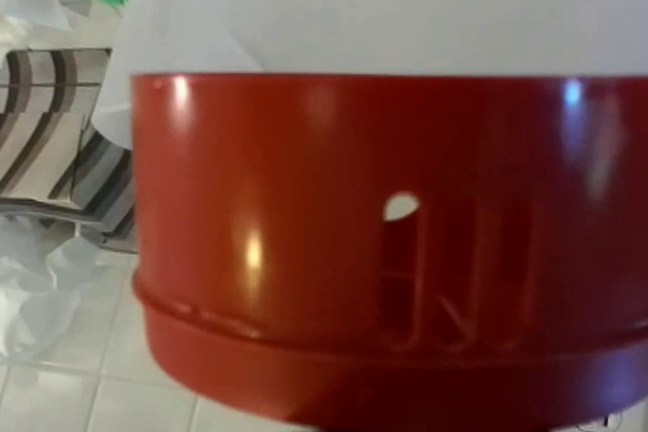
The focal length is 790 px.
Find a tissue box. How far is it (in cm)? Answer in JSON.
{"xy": [48, 169], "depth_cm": 60.1}
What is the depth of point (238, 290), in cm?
13.3
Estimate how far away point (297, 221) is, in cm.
12.5
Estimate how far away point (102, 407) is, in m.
0.774
